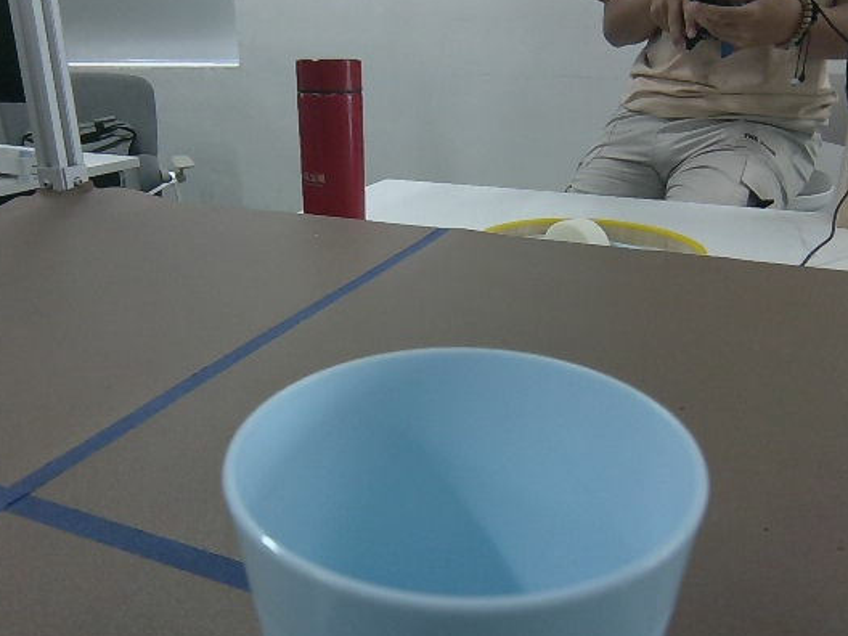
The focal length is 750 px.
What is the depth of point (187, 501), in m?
0.256
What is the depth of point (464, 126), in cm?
251.3
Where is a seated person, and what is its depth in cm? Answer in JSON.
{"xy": [723, 84], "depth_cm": 131.7}
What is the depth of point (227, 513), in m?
0.249
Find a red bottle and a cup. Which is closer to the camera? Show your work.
Red bottle: pixel (331, 135), depth ~ 72.1 cm
Cup: pixel (466, 519), depth ~ 16.5 cm
Depths: 16.5 < 72.1
Closer: cup
